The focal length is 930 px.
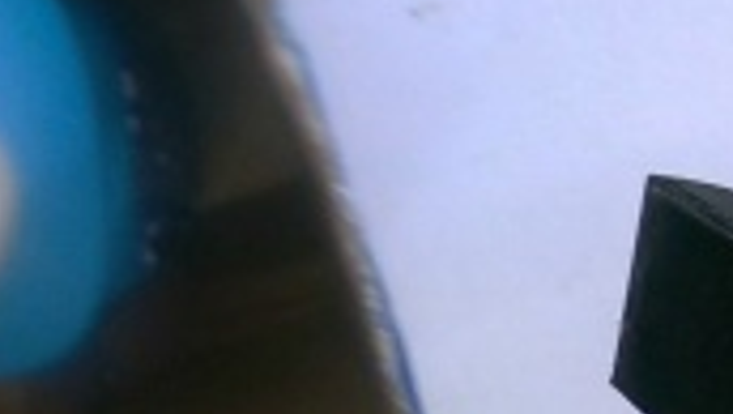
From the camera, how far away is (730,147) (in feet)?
1.13

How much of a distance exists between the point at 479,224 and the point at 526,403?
0.214ft

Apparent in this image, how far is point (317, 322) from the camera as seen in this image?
0.30 m

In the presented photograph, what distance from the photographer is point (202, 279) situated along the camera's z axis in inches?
12.68

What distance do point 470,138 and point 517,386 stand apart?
0.09 m

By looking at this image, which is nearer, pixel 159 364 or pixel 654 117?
pixel 159 364

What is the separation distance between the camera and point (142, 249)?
0.20 meters

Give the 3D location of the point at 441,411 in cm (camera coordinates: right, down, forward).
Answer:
(2.4, 7.1, 34.2)

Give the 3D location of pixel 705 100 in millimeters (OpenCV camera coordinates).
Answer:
(110, -37, 340)

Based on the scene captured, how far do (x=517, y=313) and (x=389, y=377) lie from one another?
18.5 cm

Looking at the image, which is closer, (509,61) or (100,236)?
(100,236)

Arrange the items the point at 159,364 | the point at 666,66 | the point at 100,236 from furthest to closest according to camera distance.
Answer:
1. the point at 666,66
2. the point at 159,364
3. the point at 100,236

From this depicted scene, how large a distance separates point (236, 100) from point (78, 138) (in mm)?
161

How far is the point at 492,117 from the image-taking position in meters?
0.33

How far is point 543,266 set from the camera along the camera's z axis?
34.0cm

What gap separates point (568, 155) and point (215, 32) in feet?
0.42

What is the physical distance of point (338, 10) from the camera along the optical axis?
0.32 m

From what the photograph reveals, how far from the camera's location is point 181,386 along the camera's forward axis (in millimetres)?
283

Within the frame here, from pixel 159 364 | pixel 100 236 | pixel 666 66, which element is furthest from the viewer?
pixel 666 66

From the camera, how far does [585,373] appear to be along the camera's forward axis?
34.7 cm

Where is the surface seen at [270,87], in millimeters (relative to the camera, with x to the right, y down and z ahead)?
(-33, -41, 317)

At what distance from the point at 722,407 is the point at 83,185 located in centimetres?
10.4
